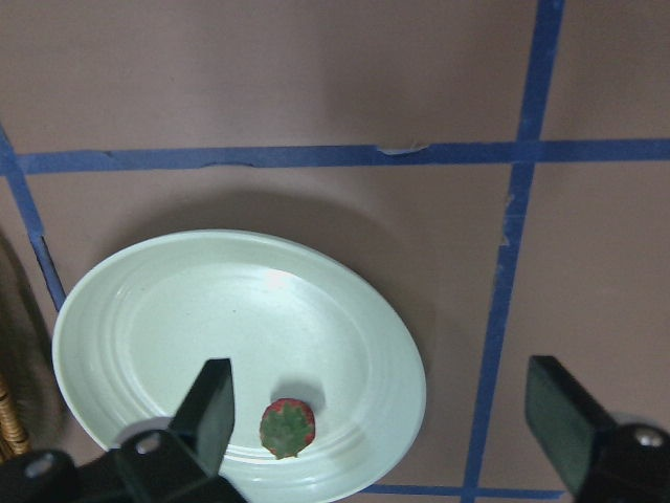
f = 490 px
In the left-right direction, the strawberry is displaced from the claw by 4.4cm left.
Along the gripper's pointing direction, the strawberry lies ahead of the fingertips by 9.4cm.
To point right at the strawberry, the image-frame shift for the gripper is down.
